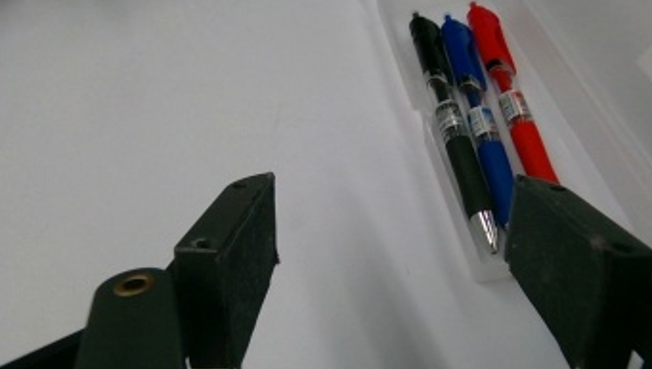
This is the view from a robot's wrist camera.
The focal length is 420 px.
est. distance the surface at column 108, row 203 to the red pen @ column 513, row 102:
205 mm
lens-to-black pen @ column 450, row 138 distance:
184 mm
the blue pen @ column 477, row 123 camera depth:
186 mm
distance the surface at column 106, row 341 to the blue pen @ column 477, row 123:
169 mm
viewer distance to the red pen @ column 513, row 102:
188 mm
